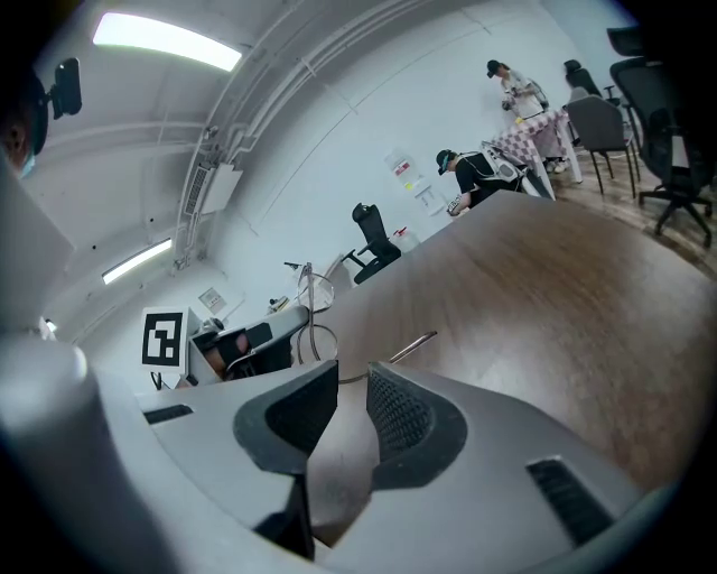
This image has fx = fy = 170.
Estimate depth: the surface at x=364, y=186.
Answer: It's about 6.8 ft away.
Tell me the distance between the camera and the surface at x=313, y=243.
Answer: Estimated at 8.7 ft.
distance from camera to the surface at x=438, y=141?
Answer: Around 5.1 ft.
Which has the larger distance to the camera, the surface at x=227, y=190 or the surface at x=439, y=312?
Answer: That would be the surface at x=227, y=190.
